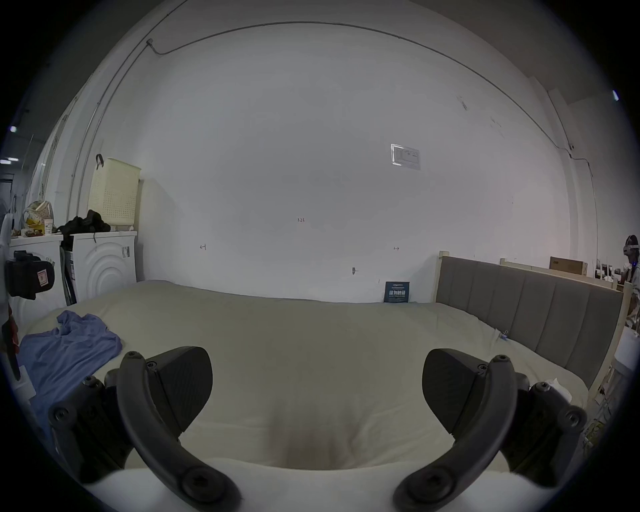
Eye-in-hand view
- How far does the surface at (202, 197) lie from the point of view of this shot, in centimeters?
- Roughly 106.5 centimeters.
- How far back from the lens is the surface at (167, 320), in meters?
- 0.569 meters or so.
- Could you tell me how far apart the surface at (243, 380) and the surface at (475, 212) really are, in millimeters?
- Approximately 1718 millimeters.
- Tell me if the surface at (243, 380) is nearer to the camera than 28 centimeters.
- no
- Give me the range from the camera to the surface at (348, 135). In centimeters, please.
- Approximately 106.0 centimeters.
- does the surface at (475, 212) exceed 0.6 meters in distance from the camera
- yes
